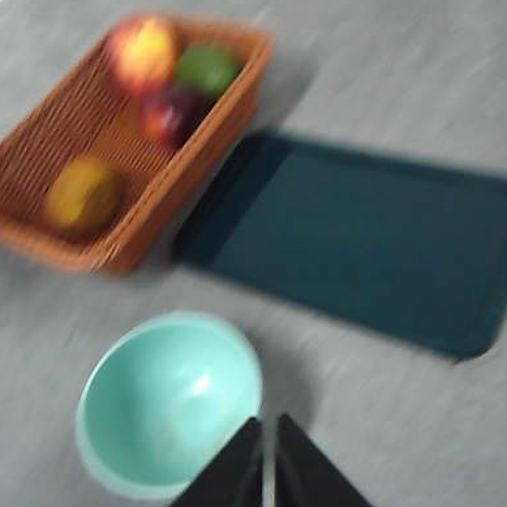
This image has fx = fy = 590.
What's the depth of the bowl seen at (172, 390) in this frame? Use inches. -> The camera is separated from the bowl seen at (172, 390) by 16.8 inches.
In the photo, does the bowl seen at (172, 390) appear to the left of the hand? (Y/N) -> Y
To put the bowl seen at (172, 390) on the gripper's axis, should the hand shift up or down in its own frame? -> To aim directly at the bowl seen at (172, 390), the end effector must shift, in its own frame, down.
